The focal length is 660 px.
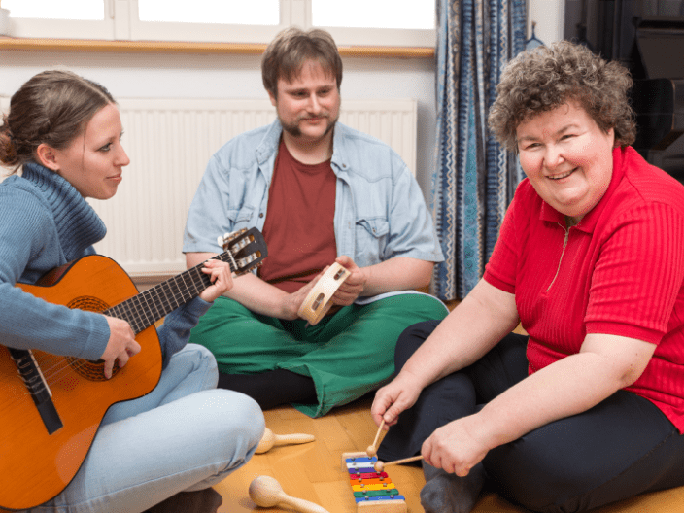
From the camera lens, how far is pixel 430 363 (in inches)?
53.7

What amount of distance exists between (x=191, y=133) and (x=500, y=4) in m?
1.45

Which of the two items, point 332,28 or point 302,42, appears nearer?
point 302,42

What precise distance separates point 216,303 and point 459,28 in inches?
68.6

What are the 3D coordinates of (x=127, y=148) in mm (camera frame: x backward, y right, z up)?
(-2681, -875, 442)

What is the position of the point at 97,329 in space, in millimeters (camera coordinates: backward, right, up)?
(-1013, -377, -113)

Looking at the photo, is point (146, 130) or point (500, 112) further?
point (146, 130)

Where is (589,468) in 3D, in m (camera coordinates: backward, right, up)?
(-1.11, 0.41, -0.35)

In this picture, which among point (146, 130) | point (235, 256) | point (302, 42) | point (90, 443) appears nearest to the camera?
point (90, 443)

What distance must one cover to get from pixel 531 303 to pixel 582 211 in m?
0.21

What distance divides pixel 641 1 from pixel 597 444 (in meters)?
2.02

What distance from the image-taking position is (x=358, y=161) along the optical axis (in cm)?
206

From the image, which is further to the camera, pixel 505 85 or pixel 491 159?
pixel 491 159

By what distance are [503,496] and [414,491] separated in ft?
0.57

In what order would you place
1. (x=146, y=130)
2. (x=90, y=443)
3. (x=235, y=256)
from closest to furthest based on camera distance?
(x=90, y=443)
(x=235, y=256)
(x=146, y=130)

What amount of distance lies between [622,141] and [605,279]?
10.5 inches

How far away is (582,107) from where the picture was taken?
1123 mm

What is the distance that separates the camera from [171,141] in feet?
8.94

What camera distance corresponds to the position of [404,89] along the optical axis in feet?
9.97

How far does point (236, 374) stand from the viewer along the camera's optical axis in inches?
70.4

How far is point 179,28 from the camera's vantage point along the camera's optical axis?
2765mm

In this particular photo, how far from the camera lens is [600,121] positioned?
3.73 feet

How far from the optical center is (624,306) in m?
1.07
